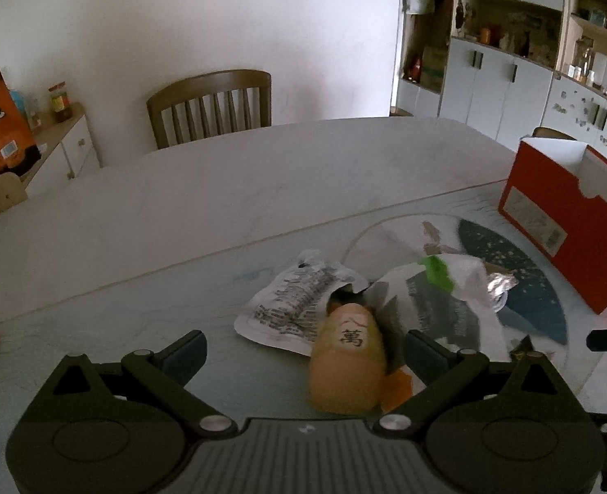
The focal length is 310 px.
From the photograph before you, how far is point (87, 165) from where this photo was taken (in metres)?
0.806

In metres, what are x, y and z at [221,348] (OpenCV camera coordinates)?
(-0.062, 0.076, 0.217)

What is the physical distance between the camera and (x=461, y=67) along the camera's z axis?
1.957 m

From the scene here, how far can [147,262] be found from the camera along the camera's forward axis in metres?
0.284

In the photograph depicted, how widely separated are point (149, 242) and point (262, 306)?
0.538 ft

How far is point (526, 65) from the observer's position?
4.591 feet

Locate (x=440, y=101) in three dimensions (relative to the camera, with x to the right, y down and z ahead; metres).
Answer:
(1.227, -1.321, 2.334)

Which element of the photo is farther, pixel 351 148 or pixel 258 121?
pixel 258 121

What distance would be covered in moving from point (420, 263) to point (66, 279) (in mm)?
347

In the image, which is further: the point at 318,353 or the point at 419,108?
the point at 419,108

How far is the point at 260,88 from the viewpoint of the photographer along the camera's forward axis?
1.003 meters

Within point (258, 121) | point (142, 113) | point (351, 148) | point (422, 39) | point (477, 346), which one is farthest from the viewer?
point (422, 39)

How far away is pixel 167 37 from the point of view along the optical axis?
0.797 m

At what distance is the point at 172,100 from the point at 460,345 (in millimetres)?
1036

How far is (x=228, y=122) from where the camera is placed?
1068 millimetres

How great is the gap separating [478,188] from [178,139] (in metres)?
0.949

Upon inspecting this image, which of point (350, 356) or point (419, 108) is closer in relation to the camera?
point (350, 356)

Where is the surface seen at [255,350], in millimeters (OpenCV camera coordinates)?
(-36, 76, 217)

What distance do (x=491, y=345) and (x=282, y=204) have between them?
0.268m

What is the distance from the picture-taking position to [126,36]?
2.370 ft

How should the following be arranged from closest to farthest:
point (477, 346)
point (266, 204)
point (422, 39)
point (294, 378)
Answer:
point (477, 346)
point (294, 378)
point (266, 204)
point (422, 39)

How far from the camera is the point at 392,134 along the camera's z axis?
533mm

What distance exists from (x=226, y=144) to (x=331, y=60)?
87.9 cm
